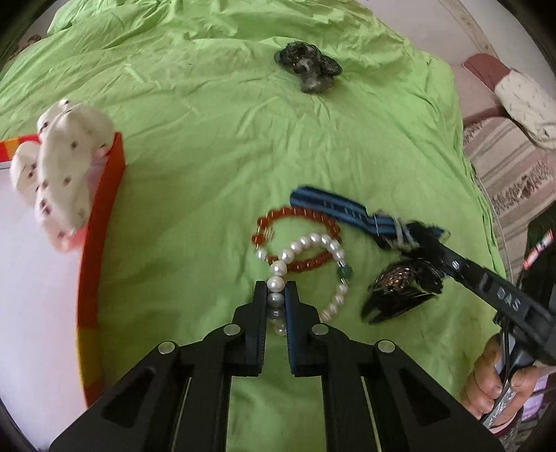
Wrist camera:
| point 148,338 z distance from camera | 8.5 cm |
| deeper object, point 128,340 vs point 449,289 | point 449,289 |
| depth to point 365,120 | 27.8 cm |
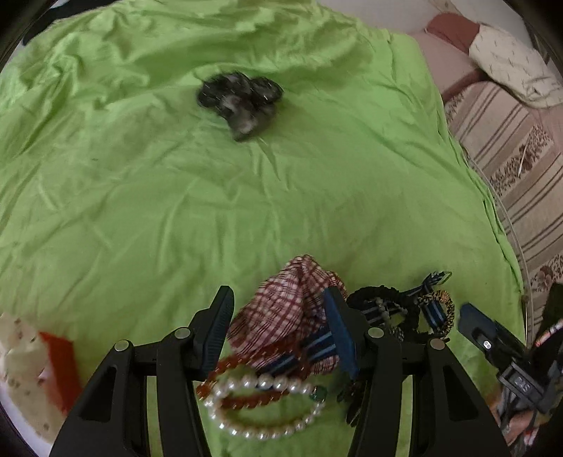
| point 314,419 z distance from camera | 10.7 cm |
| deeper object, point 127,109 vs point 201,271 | point 127,109 |
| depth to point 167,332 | 11.1 cm |
